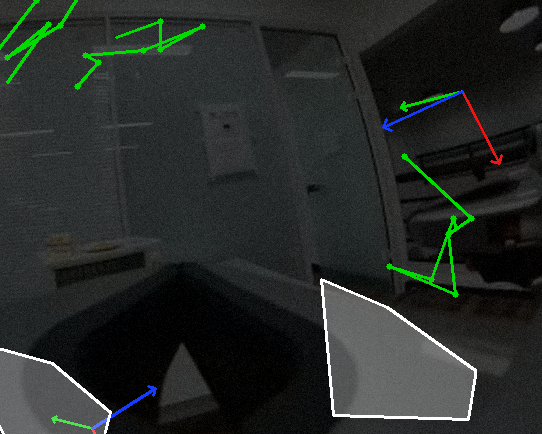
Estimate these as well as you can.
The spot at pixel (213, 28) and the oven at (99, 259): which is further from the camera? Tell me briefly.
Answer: It would be the spot at pixel (213, 28).
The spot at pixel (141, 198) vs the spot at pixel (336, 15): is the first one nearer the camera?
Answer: yes
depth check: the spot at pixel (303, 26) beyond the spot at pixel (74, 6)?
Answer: yes
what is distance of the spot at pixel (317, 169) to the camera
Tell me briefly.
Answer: I'd estimate 2.87 m.
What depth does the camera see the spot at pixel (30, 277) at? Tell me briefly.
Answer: The depth is 1.08 m.
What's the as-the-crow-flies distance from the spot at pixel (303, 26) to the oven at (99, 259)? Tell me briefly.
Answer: ~2.24 m
